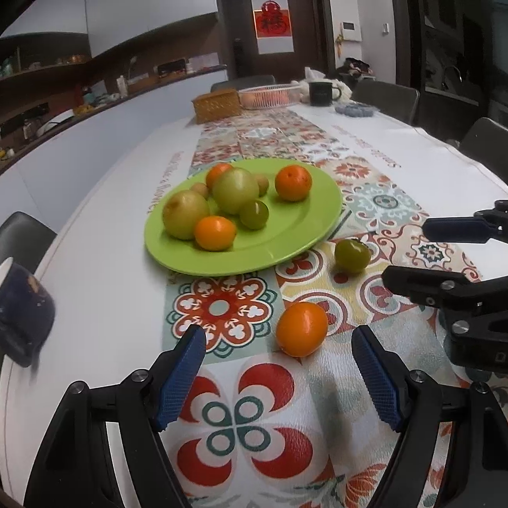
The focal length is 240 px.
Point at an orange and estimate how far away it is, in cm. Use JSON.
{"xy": [301, 327], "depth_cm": 13.7}
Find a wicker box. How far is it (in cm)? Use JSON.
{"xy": [219, 104], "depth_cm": 66.9}
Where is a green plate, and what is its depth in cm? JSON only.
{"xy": [295, 226], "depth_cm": 22.5}
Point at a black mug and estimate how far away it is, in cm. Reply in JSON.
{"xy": [321, 90], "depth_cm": 67.2}
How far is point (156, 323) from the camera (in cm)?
17.7
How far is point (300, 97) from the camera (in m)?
0.783
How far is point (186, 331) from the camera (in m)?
0.107
